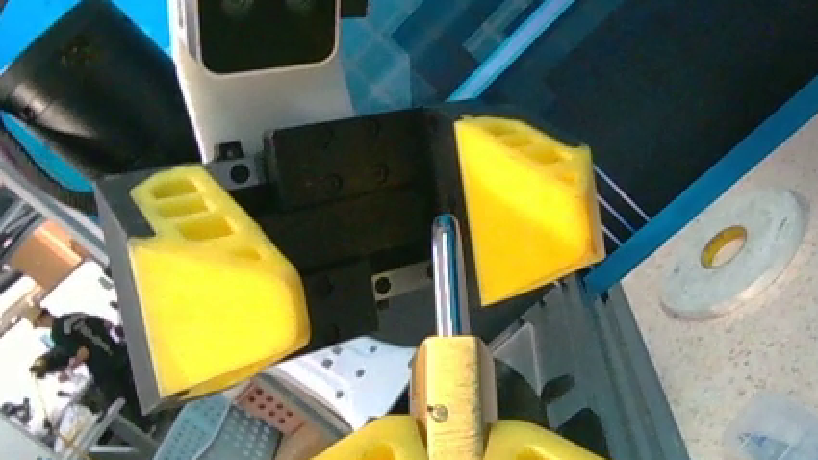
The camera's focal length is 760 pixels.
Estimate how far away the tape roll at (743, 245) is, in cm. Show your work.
Actual size: about 12.4 cm
Edges: (666, 307), (800, 200)
Apparent size = sqrt((800 - 666)^2 + (307 - 200)^2) = 171 px
Distance from the camera = focal length * actual size / apparent size = 760 * 12.4 / 171 = 55.1 cm
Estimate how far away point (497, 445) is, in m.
0.08
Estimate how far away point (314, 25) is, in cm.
22.1
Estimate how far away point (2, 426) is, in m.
4.17
